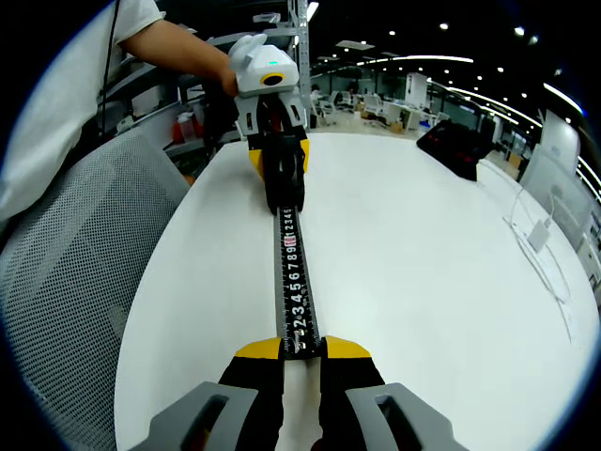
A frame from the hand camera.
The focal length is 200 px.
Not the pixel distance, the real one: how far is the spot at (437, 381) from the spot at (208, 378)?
Approximately 16 centimeters.
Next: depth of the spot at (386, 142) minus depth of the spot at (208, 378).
Approximately 36 centimeters.
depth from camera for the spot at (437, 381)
Approximately 9 centimeters.
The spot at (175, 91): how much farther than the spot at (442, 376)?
Approximately 166 centimeters.
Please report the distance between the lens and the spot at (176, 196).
Approximately 30 centimeters.
